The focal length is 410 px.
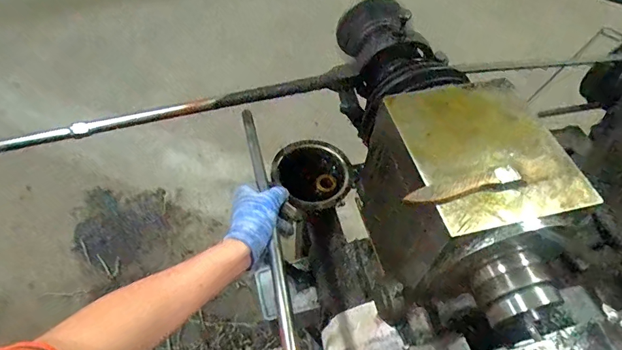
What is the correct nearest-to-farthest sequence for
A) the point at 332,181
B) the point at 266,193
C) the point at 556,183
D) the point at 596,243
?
1. the point at 556,183
2. the point at 266,193
3. the point at 596,243
4. the point at 332,181

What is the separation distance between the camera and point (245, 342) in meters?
1.21

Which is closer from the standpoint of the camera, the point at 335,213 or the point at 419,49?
the point at 419,49

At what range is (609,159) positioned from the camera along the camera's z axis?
1.773ft

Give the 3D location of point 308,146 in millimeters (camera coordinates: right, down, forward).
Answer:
(-5, -51, 726)

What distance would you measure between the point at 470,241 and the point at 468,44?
179.6cm

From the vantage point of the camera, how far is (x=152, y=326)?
0.41m

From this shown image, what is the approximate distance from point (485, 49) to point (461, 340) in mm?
1756

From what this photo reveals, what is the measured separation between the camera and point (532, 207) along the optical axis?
14.28 inches

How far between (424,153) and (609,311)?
23.1cm

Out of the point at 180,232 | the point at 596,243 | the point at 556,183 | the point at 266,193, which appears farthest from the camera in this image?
the point at 180,232

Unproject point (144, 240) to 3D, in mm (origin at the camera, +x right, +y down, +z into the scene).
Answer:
(-582, 229, 1421)

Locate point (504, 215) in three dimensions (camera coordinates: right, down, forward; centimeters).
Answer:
(17.0, 3.6, 35.8)

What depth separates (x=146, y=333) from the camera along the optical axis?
1.321 ft

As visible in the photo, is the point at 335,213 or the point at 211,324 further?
the point at 211,324

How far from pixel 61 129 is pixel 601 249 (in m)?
0.74

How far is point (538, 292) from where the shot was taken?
0.37m

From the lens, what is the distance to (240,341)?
1215mm

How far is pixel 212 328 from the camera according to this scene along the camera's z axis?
50.28 inches

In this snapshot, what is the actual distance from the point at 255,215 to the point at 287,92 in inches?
7.16

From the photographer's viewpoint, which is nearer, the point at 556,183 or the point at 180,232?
the point at 556,183

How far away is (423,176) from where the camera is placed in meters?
0.38

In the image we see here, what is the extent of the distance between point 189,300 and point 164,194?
1220mm
